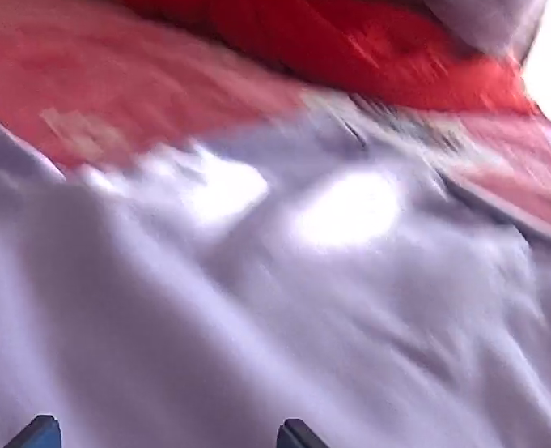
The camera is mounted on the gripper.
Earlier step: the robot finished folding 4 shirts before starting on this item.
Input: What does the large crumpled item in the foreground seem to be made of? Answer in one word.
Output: Fabric
Input: Pick the nearer of point [265, 356] and point [76, 411].
Output: point [76, 411]
Input: Depth reading at the pink flowered bedcover at [95, 63]? Report lengths in inches. Just the number.
Output: 18.7
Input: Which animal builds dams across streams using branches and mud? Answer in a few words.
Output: The beaver
Input: What's the distance between the lilac garment at [176, 291] and point [120, 156]? Report lengths in inches. Just the number.
Output: 5.5
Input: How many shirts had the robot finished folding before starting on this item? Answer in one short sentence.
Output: The robot had finished folding 4 shirts.
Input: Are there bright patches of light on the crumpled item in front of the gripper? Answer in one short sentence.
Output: Yes, there are bright patches of light on it.
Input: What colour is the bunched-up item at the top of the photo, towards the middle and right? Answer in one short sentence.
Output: It is bright red.
Input: Compare the lilac garment at [176, 291] with the spot at [298, 0]: which one is closer to the camera?
Output: lilac garment
